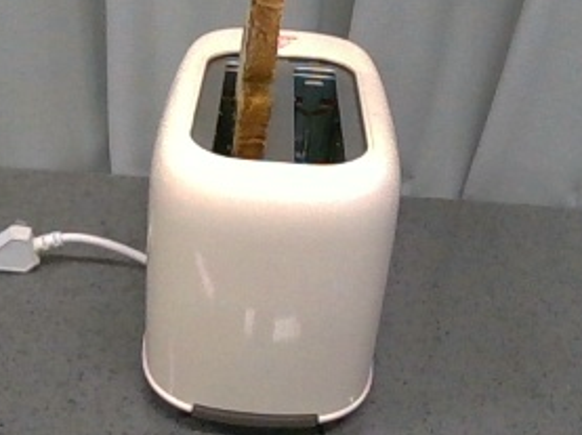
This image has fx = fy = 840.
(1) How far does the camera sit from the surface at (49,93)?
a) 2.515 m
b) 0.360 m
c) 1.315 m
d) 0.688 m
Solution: d
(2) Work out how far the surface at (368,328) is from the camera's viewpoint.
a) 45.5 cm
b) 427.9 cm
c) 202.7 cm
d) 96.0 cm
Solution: a
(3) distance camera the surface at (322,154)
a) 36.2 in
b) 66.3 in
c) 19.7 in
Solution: c
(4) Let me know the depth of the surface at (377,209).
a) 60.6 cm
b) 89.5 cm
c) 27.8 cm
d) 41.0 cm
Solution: d
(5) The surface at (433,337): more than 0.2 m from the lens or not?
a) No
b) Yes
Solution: b
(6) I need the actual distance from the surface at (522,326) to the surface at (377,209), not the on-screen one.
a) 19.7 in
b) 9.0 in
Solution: b
